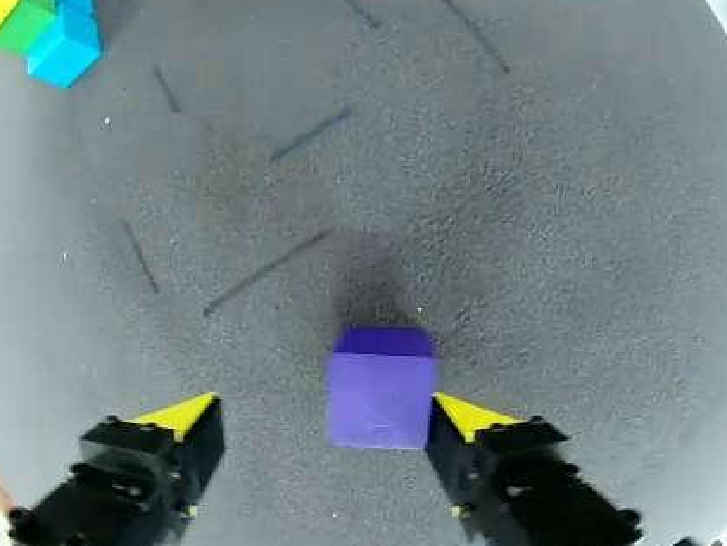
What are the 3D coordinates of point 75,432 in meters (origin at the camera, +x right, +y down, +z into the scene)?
(-0.170, 0.097, 0.152)

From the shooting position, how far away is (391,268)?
12.4cm

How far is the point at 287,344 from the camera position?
13.0cm

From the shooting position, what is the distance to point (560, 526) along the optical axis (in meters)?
0.046

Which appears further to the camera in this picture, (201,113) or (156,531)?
(201,113)

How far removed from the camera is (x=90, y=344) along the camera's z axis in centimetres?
14.2

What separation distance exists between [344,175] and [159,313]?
0.094 metres

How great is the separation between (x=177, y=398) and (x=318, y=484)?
72 mm

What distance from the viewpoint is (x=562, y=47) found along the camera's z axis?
10.8 cm

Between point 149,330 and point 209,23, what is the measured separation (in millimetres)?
137

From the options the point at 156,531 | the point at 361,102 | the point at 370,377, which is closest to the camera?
the point at 156,531

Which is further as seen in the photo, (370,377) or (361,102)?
(361,102)

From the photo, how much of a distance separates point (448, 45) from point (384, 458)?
16.0 cm

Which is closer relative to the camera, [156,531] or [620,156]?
[156,531]

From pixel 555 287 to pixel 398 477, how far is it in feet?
0.316

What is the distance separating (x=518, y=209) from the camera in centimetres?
11.7

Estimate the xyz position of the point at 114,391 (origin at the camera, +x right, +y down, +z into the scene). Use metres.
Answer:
(-0.121, 0.059, 0.143)

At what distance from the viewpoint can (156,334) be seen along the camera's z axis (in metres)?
0.136

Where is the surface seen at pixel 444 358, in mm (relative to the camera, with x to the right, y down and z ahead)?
(29, 30, 126)

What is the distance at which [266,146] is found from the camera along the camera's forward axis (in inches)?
4.84

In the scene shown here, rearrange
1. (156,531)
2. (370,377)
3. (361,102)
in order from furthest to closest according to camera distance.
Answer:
(361,102) > (370,377) > (156,531)

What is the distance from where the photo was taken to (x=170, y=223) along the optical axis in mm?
130
